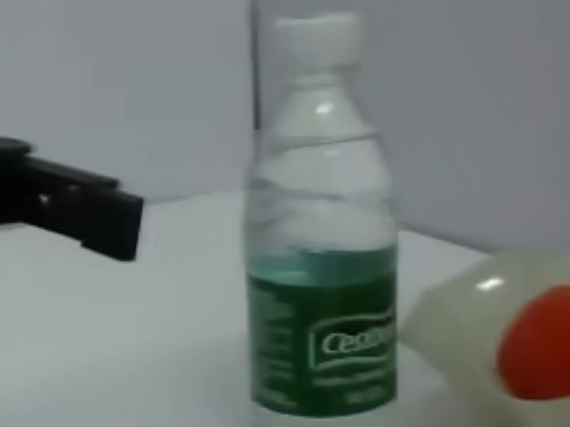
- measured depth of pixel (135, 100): 0.98 m
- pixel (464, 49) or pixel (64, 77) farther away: pixel (64, 77)
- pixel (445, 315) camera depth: 0.55 m
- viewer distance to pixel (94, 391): 0.61 m
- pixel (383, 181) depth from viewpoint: 0.49 m
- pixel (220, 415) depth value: 0.57 m
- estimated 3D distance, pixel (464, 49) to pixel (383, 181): 0.35 m
